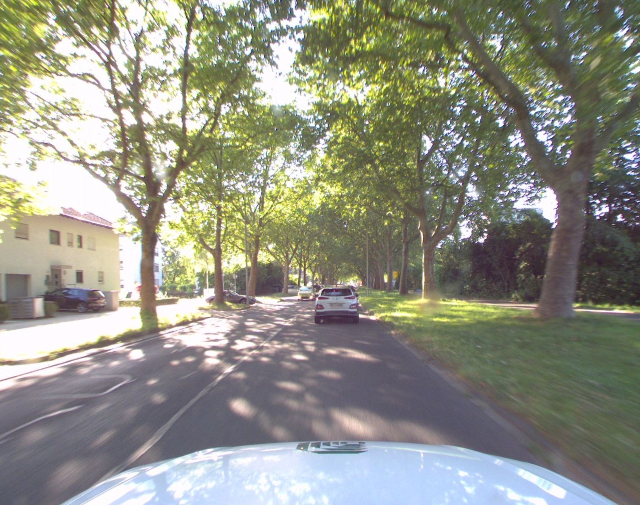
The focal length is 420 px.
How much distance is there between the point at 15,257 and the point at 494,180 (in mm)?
27294

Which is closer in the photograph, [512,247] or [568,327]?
[568,327]

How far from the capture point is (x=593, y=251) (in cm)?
2064

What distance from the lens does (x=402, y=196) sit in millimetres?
27912

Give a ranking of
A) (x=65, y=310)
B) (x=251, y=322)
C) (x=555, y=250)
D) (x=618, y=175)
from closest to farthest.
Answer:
(x=555, y=250), (x=251, y=322), (x=618, y=175), (x=65, y=310)

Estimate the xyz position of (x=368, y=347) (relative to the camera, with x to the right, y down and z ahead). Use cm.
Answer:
(119, 231, 1016)

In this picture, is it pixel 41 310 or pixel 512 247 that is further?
pixel 512 247

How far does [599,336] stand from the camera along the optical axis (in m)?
8.32

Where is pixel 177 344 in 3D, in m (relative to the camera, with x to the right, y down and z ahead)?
(-3.83, 2.47, 11.26)

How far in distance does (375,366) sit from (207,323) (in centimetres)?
1176

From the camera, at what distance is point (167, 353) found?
9476 mm

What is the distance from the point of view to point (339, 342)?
10835mm

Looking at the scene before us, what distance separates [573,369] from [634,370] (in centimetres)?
76

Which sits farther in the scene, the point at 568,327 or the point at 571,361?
the point at 568,327

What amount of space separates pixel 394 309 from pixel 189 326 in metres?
9.91

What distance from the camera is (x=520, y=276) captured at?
27931 millimetres

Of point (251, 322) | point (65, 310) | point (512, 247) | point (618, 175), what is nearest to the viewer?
point (251, 322)

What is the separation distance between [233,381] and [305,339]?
5.55 metres

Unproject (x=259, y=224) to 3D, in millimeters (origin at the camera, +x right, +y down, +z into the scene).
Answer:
(-5921, -2576, 41738)

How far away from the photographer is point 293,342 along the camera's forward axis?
445 inches

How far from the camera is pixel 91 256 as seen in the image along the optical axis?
34.4 m

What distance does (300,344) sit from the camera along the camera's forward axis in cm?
1088

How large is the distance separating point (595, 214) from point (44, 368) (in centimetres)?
2804
